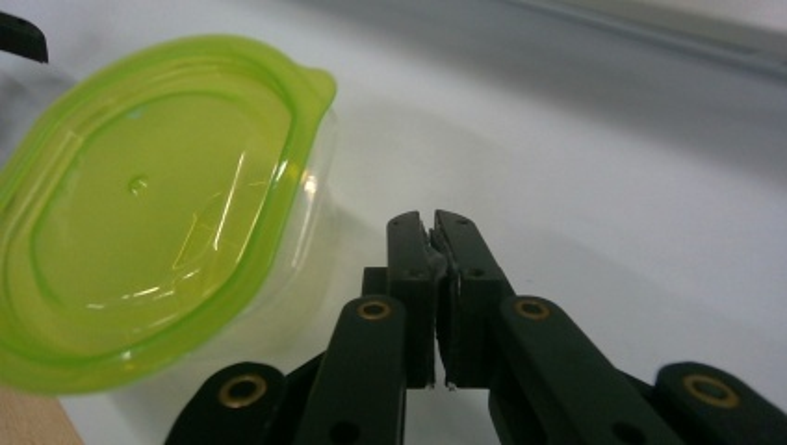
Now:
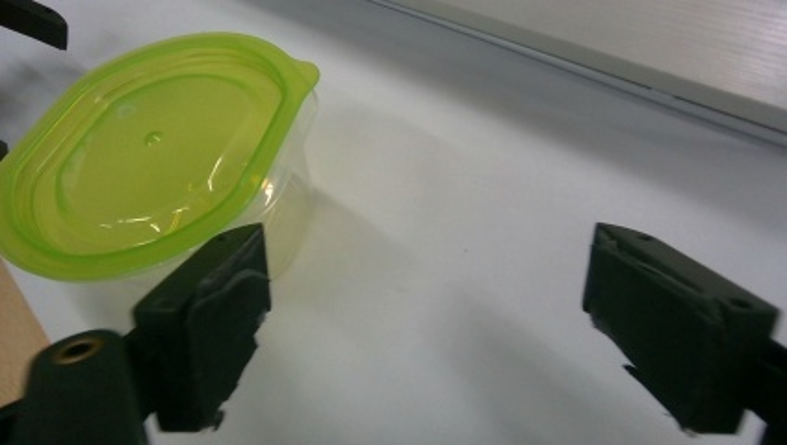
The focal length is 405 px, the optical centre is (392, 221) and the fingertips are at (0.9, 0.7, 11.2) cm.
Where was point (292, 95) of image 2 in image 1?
[304, 117]
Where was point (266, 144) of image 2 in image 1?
[280, 183]
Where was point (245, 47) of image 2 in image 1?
[238, 52]
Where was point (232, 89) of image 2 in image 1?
[226, 108]
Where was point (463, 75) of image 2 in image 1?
[499, 52]
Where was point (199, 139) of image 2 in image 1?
[193, 180]
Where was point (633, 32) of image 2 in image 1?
out of view
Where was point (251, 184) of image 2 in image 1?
[269, 238]
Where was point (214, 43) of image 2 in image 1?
[199, 50]
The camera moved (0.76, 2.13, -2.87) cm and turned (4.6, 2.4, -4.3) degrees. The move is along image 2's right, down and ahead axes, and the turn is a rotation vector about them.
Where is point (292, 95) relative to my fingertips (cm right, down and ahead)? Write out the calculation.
Match in image 1: (304, 117)
Lens distortion: small
Corrected for the turn = (304, 117) rotated by (-4.6, -2.4, 4.3) degrees = (295, 143)
Parallax in y = 143 - 95 = 48 px
Pixels from centre = 143 - 221 = -78 px
Depth = (focal length * move down - pixels from centre * move ahead) / parallax = (405 * 2.13 - (-78) * (-2.87)) / 48 = (862.65 - 223.86) / 48 = 638.79 / 48 = 13.3 cm
Right of the camera = (x - centre x) * depth / focal length = (292 - 392) * 13.3 / 405 = -3.3 cm
Down from the camera = (y - centre y) * depth / focal length = (95 - 221) * 13.3 / 405 = -4.1 cm
From the fingertips = (right, down, depth) - fingertips = (-3.3, -4.1, 13.3) - (0.9, 0.7, 11.2) = (-4.2, -4.8, 2.1) cm
Is that point where the fingertips would close? no
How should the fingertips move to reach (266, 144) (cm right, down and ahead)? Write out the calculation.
Match in image 1: (280, 183)
Lens distortion: small
Corrected for the turn = (280, 183) rotated by (-4.6, -2.4, 4.3) degrees = (264, 206)
Parallax in y = 206 - 144 = 62 px
Pixels from centre = 206 - 221 = -15 px
Depth = (focal length * move down - pixels from centre * move ahead) / parallax = (405 * 2.13 - (-15) * (-2.87)) / 62 = (862.65 - 43.05) / 62 = 819.6 / 62 = 13.2 cm
Right of the camera = (x - centre x) * depth / focal length = (266 - 392) * 13.2 / 405 = -4.1 cm
Down from the camera = (y - centre y) * depth / focal length = (144 - 221) * 13.2 / 405 = -2.5 cm
From the fingertips = (right, down, depth) - fingertips = (-4.1, -2.5, 13.2) - (0.9, 0.7, 11.2) = (-5.0, -3.2, 2.0) cm
Is that point where the fingertips would close? no
